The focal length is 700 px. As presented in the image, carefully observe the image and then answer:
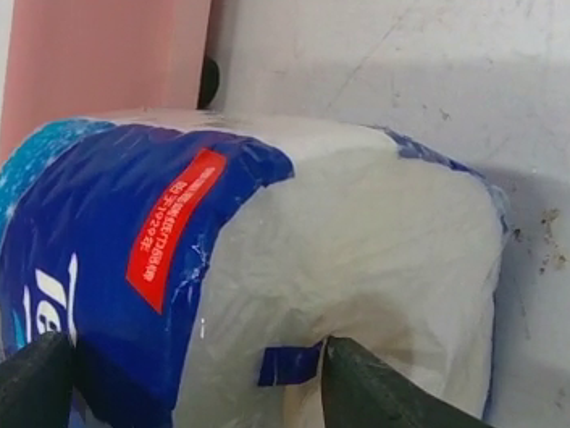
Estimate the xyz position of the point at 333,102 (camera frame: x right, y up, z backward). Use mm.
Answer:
(15, 36, -238)

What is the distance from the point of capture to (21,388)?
104mm

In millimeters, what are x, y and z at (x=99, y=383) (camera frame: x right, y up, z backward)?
(-35, -32, -129)

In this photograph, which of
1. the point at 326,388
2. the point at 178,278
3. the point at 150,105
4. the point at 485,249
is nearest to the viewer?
the point at 178,278

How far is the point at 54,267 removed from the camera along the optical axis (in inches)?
5.51

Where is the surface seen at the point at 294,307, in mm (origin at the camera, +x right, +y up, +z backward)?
(1, -17, -130)

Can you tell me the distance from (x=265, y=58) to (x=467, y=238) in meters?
0.135

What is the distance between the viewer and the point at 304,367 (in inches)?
5.27

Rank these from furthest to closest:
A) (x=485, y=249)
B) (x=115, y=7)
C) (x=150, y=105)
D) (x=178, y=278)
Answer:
(x=115, y=7)
(x=150, y=105)
(x=485, y=249)
(x=178, y=278)

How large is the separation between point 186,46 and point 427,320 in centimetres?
17.0

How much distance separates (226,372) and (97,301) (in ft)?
0.091

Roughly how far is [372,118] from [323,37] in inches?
1.53

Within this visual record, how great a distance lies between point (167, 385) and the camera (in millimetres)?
117

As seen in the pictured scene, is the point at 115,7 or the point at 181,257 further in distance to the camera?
the point at 115,7

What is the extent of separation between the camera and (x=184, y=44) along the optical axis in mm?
278

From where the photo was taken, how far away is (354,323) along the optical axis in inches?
5.49

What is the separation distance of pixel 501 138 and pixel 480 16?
0.114ft

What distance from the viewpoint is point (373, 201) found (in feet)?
0.455

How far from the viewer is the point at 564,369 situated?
17.1cm

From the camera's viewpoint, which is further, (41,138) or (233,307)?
(41,138)

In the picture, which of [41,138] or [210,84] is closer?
[41,138]

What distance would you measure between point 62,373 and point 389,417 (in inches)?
2.52

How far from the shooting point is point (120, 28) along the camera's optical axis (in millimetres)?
296
